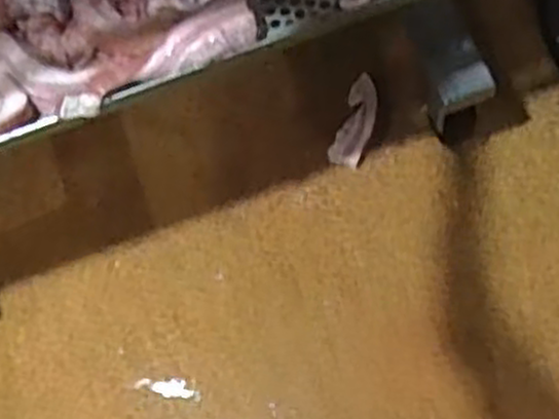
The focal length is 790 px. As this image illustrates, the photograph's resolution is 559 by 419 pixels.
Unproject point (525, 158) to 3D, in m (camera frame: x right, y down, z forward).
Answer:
(0.409, -0.084, 1.295)

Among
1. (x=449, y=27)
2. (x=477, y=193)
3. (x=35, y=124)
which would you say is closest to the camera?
(x=35, y=124)

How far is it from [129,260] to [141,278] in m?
0.040

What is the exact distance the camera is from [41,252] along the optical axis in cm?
138.4

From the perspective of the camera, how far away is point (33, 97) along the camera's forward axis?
0.831m

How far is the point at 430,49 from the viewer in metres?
1.144

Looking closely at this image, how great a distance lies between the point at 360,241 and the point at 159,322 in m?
0.354

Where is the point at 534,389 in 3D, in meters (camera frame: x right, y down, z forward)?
(0.391, 0.277, 1.199)

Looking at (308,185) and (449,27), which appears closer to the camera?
(449,27)

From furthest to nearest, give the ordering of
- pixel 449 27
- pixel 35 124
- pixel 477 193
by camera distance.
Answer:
pixel 477 193 → pixel 449 27 → pixel 35 124

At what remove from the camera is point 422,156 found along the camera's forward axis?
4.356 feet

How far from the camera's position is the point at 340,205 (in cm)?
131.6

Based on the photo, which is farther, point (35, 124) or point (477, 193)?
point (477, 193)

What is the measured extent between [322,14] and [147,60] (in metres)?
0.190

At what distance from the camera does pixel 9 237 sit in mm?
1398

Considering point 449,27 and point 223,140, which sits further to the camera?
point 223,140

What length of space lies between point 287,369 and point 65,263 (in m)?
0.421

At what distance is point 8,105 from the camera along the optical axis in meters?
0.846

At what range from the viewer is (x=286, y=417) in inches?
49.26

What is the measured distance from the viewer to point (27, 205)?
4.638ft

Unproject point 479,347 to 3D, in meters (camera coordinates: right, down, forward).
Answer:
(0.313, 0.217, 1.230)

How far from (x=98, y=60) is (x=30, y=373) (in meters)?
0.667

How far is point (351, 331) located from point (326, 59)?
1.573 feet
